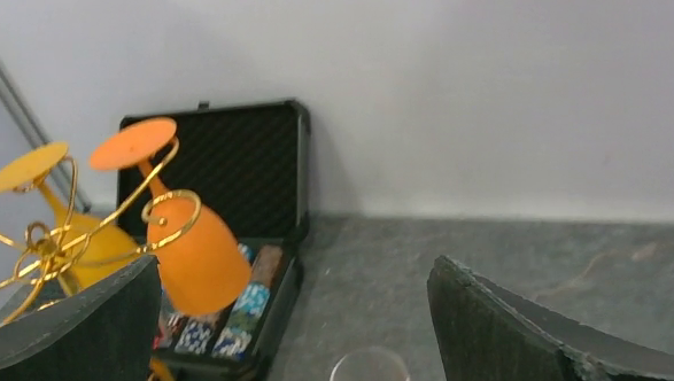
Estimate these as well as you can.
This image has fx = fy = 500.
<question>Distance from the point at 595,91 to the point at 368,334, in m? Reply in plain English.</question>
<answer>About 0.40 m, straight-line.</answer>
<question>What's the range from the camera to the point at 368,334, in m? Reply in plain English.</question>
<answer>Approximately 0.62 m.</answer>
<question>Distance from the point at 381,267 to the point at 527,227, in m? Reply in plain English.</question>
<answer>I'd say 0.21 m.</answer>
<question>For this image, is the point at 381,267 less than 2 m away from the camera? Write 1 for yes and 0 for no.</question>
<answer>1</answer>
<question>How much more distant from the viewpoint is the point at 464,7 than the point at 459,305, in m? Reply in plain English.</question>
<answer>My estimate is 0.49 m.</answer>
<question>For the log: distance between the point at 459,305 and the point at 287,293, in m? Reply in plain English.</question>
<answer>The distance is about 0.56 m.</answer>
